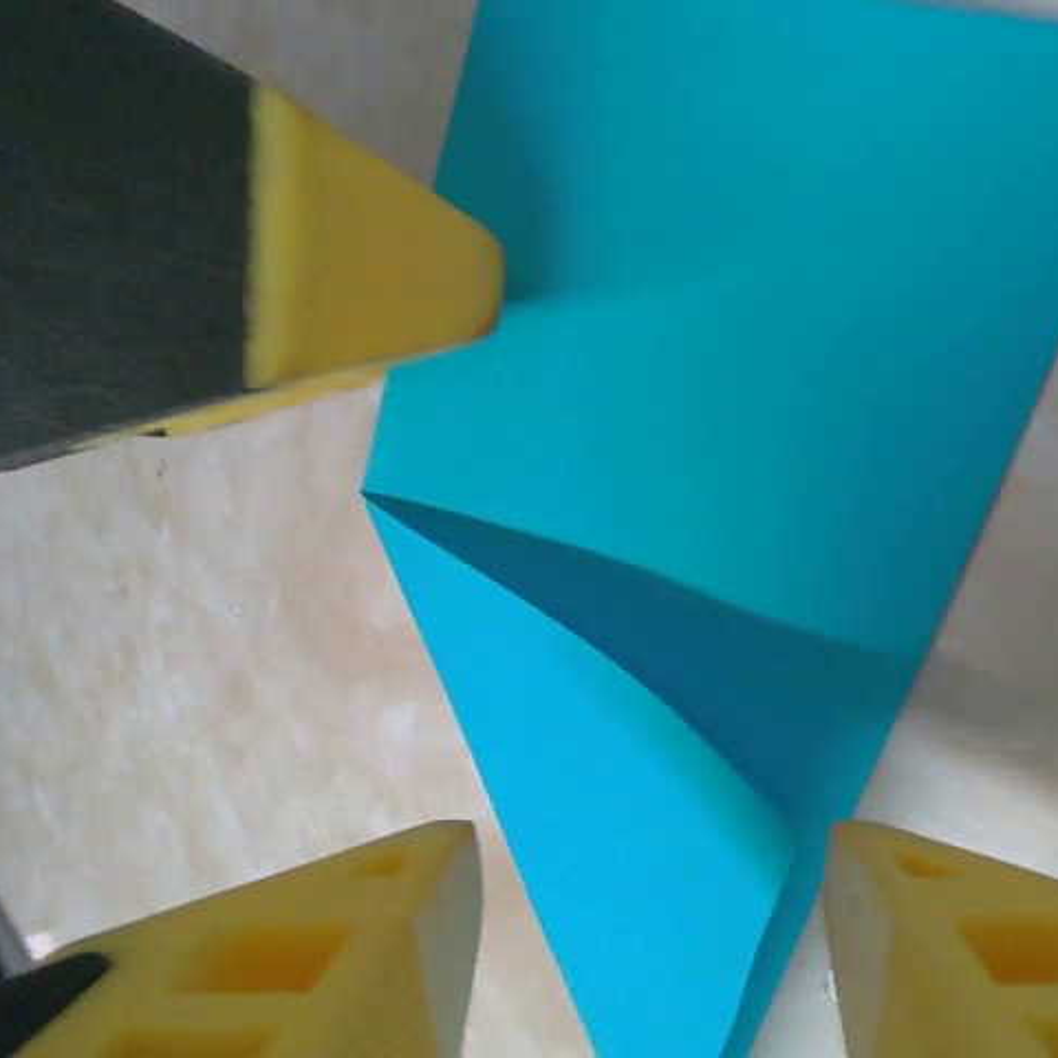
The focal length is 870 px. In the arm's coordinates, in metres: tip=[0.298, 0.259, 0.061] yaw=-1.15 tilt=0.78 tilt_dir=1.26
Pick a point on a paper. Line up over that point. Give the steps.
Paper: at (679, 512)
Where the gripper would land: (830, 783)
Offset right in the image ~ -0.022 m
Offset up in the image ~ 0.041 m
Image right, in the arm's axes = (cos(yaw), sin(yaw)) = (cos(-1.15), sin(-1.15)) = (0.408, -0.913)
Image up, in the arm's axes = (-sin(yaw), cos(yaw)) = (0.913, 0.408)
Move = offset right * image right + offset up * image up = -0.022 * (0.408, -0.913) + 0.041 * (0.913, 0.408) = (0.028, 0.037) m
Goal = tip + move = (0.298, 0.259) + (0.028, 0.037) = (0.326, 0.296) m
Distance to move = sqrt(0.028**2 + 0.037**2) = 0.046 m
Lined up already (within 0.02 m)? 0.046 >= 0.02, so no
